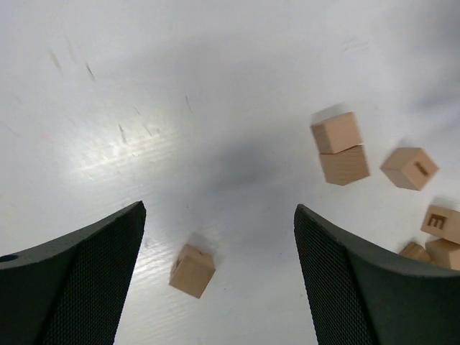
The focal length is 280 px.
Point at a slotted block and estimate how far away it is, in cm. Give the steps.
Pixel: (346, 167)
Edges: (323, 172), (366, 161)
Size in the image = sqrt((366 - 323)^2 + (172 - 161)^2) = 44 px
Real size ≈ 3.9 cm
Depth = focal length * real size / size in the image = 280 * 3.9 / 44 = 24.8 cm
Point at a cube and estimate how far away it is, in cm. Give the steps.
Pixel: (194, 269)
Edges: (182, 291), (202, 252)
Size in the image = sqrt((202 - 182)^2 + (291 - 252)^2) = 44 px
Real size ≈ 3.6 cm
Depth = focal length * real size / size in the image = 280 * 3.6 / 44 = 22.9 cm
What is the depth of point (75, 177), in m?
0.247
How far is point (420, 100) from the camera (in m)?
0.290
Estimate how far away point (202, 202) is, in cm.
26.5
